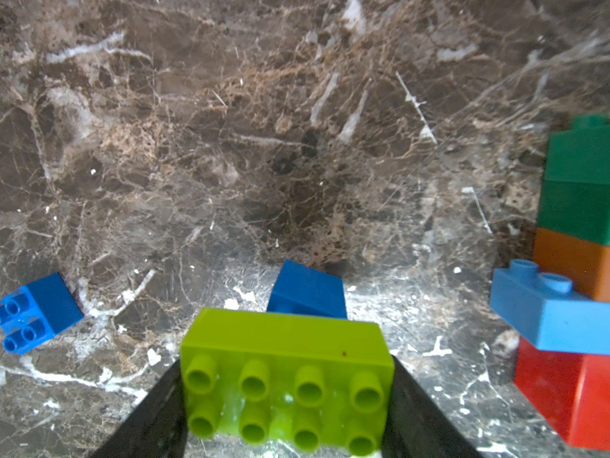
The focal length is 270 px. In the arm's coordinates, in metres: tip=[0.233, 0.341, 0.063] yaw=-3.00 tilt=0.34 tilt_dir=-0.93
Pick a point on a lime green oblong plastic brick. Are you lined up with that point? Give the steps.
Lime green oblong plastic brick: pixel (286, 353)
Going straight down, the gripper lands at: (286, 371)
Offset right in the image ≈ 0.002 m
Offset up in the image ≈ 0.017 m
Image right, in the arm's axes = (cos(yaw), sin(yaw)) = (cos(-3.00), sin(-3.00)) = (-0.990, -0.141)
Image up, in the arm's axes = (-sin(yaw), cos(yaw)) = (0.141, -0.990)
Move = offset right × image right + offset up × image up = 0.002 × (-0.990, -0.141) + 0.017 × (0.141, -0.990) = (0.000, -0.017) m
Goal = tip + move = (0.233, 0.341) + (0.000, -0.017) = (0.233, 0.324) m
Distance to move = √(0.000² + (-0.017)²) = 0.017 m
Lined up (within 0.02 m)? 0.017 < 0.02, so yes
